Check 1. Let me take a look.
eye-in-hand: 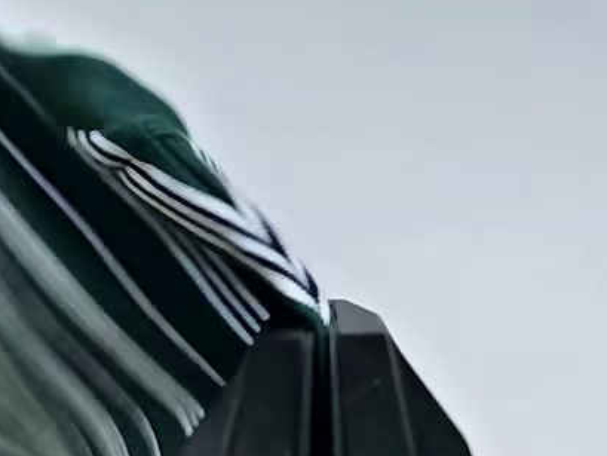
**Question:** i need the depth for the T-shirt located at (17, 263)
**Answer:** 14.3 centimeters

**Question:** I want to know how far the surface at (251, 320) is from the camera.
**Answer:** 8.6 centimeters

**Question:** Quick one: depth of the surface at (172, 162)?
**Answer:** 8.8 centimeters

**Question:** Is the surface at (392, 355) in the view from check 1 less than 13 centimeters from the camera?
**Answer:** Yes

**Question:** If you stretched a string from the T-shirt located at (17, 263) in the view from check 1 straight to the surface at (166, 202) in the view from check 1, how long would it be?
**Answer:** 7.8 centimeters

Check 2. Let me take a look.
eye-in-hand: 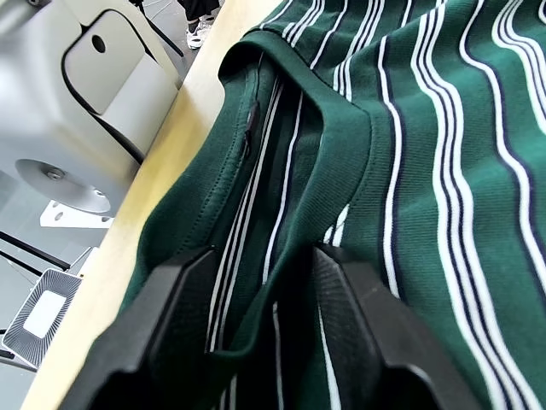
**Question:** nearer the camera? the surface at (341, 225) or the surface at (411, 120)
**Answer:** The surface at (341, 225)

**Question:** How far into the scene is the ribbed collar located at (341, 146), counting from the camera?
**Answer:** 10.0 centimeters

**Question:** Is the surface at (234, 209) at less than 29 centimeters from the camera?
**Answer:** Yes

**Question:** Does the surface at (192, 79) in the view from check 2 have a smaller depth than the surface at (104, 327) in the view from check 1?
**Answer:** No

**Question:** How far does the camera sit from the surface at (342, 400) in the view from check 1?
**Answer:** 6.2 centimeters

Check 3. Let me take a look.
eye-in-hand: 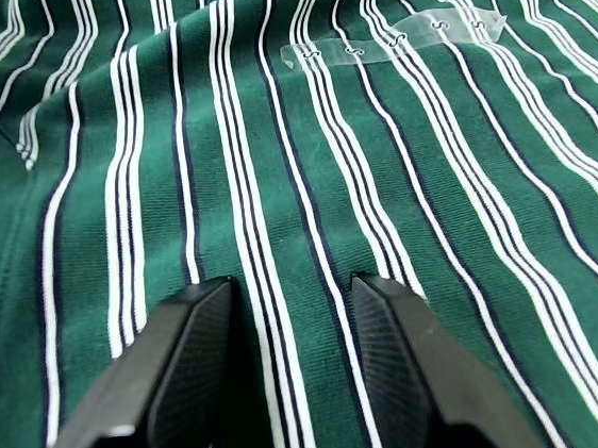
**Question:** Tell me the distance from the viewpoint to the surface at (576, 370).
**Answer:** 8.6 centimeters

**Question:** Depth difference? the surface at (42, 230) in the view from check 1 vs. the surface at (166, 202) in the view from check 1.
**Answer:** 4.2 centimeters

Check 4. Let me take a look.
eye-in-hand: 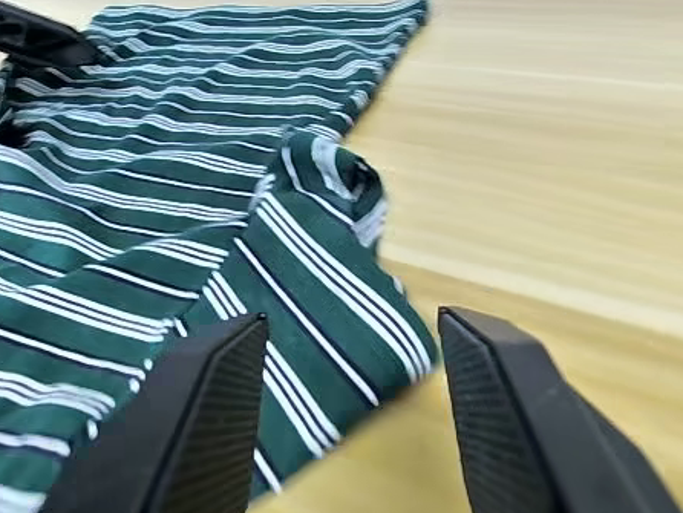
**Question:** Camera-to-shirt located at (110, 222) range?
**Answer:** 22.1 centimeters

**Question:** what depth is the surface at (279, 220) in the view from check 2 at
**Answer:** 11.7 centimeters

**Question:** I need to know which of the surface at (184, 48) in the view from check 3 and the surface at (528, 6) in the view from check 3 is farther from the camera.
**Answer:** The surface at (528, 6) in the view from check 3

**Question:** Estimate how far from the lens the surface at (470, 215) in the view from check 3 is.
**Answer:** 11.5 centimeters

